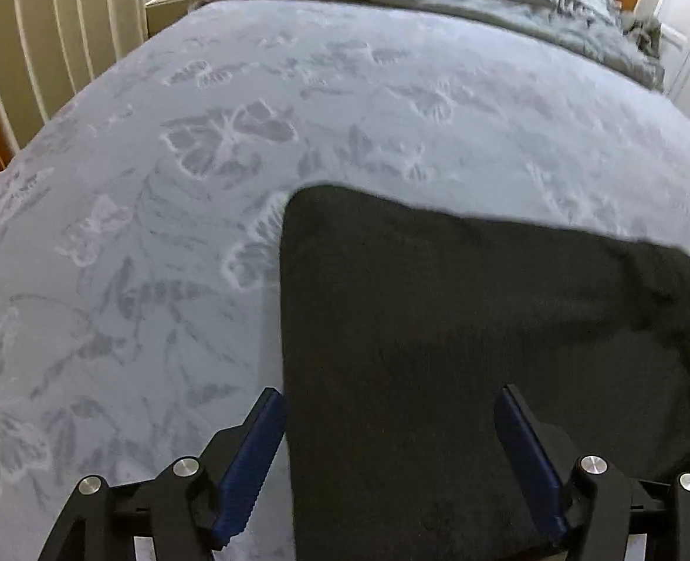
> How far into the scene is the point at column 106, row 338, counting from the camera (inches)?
It's 7.2 in away.
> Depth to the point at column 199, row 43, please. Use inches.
Roughly 20.6 in from the viewpoint.
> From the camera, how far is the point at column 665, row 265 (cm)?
Maybe 19.8 cm.
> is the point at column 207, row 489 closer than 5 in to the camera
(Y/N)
Y.
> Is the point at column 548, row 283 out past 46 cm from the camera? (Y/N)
N.
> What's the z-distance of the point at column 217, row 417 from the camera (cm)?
I'd estimate 16.5 cm.
